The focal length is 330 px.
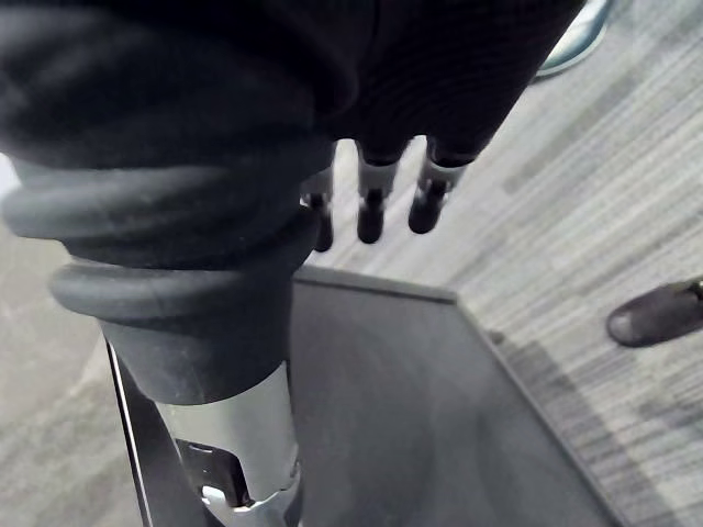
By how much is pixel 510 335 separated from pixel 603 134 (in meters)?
0.35

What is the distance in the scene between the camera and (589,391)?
0.50 meters

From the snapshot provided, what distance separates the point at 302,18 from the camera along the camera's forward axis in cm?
4.1

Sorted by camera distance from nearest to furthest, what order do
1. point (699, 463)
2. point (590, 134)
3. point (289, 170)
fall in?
point (289, 170), point (699, 463), point (590, 134)

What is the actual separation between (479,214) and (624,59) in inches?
11.87

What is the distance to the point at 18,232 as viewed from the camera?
0.05 metres

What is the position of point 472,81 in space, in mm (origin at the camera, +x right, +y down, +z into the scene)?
(28, -42, 72)

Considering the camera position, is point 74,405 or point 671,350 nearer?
point 671,350

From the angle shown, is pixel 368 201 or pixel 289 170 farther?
pixel 368 201

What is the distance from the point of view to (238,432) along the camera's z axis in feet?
0.25

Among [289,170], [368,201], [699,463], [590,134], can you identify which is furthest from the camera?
[590,134]

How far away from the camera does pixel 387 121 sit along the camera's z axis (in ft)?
0.28

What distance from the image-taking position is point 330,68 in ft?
0.16

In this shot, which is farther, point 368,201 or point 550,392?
point 550,392

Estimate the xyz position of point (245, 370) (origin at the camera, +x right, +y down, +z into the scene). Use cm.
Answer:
(-2.1, 2.0, 7.1)

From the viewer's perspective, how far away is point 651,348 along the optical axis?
1.517 feet

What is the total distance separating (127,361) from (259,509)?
0.06 meters

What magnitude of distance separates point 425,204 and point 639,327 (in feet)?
1.64

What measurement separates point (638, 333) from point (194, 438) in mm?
595

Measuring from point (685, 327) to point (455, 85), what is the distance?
0.57 m

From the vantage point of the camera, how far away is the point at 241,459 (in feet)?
0.26

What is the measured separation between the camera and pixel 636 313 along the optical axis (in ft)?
1.55

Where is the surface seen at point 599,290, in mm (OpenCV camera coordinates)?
(385, 23, 505)
